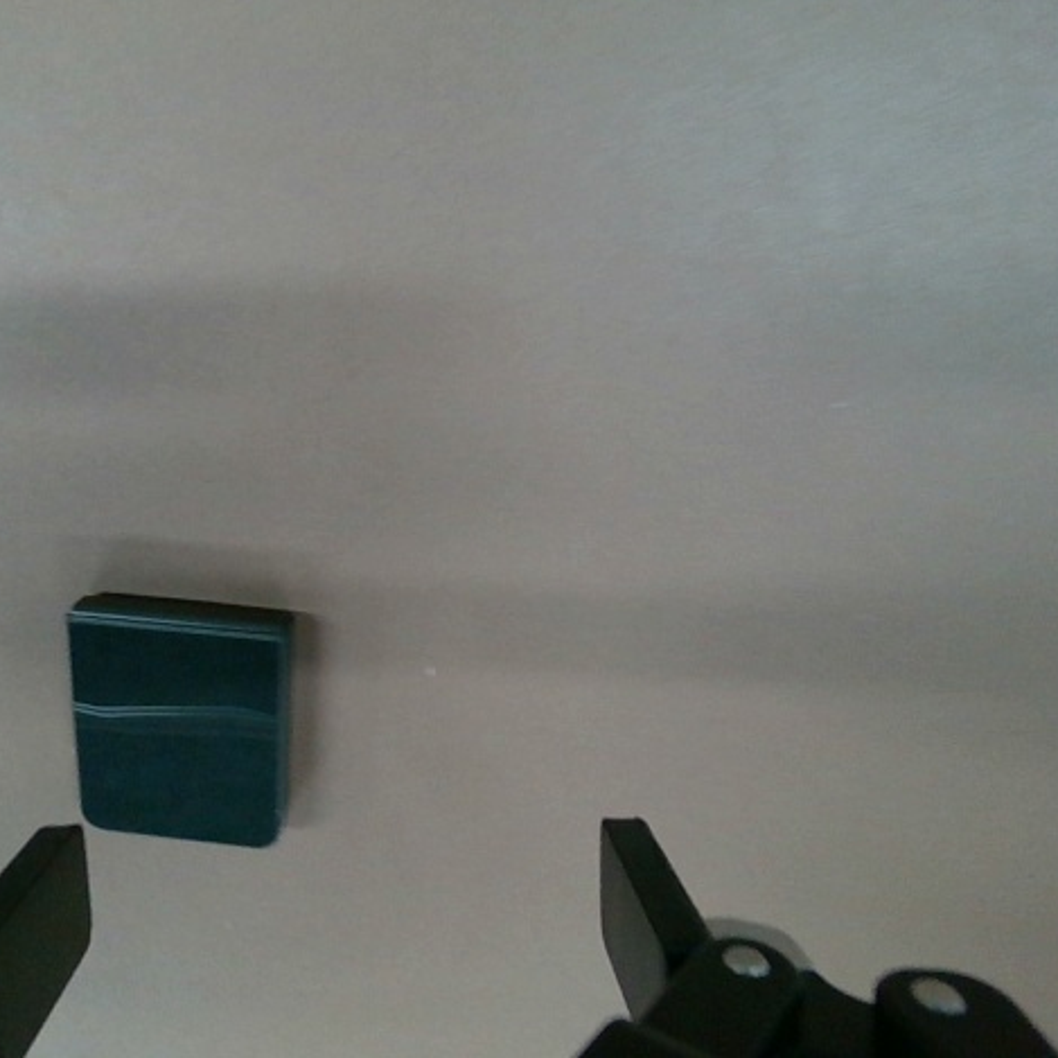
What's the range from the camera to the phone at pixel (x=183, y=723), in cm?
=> 29 cm, roughly.
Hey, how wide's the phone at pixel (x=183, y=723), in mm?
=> Maybe 74 mm.
